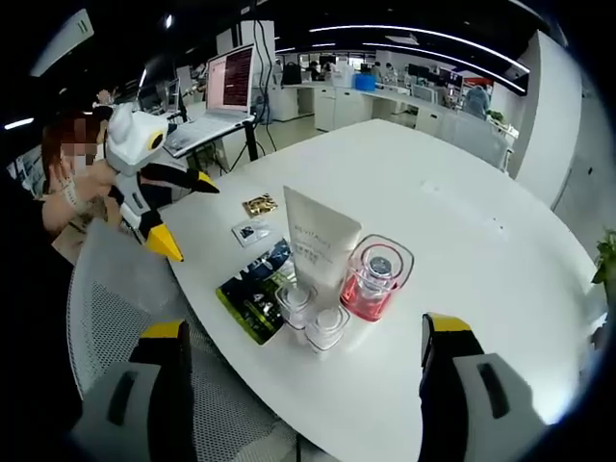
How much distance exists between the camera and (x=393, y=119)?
2929 mm

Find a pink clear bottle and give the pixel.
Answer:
(375, 279)

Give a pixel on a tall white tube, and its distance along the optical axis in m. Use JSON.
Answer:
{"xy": [322, 241], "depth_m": 0.133}

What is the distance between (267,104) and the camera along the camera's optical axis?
120.80 inches

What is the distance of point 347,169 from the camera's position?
52.5 centimetres

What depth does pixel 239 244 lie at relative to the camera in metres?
0.347

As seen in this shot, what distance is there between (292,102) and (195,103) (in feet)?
5.400

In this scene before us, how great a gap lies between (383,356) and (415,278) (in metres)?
0.136

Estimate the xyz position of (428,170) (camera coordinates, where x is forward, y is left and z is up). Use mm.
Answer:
(536, -387, 187)

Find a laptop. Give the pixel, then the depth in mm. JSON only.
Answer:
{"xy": [226, 87], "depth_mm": 506}

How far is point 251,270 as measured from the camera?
0.304 meters

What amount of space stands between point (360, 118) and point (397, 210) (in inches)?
94.54

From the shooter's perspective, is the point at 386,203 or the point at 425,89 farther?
the point at 425,89

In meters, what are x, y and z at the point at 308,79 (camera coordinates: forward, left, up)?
(2.998, -0.041, 2.796)

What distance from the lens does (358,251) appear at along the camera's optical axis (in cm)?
12.3

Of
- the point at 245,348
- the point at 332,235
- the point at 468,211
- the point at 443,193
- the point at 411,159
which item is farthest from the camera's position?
the point at 411,159

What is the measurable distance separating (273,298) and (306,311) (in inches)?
5.43

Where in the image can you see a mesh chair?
(115, 317)

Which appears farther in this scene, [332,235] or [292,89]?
[292,89]

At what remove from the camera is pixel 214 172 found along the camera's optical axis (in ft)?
6.183

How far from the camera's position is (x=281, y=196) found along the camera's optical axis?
444mm
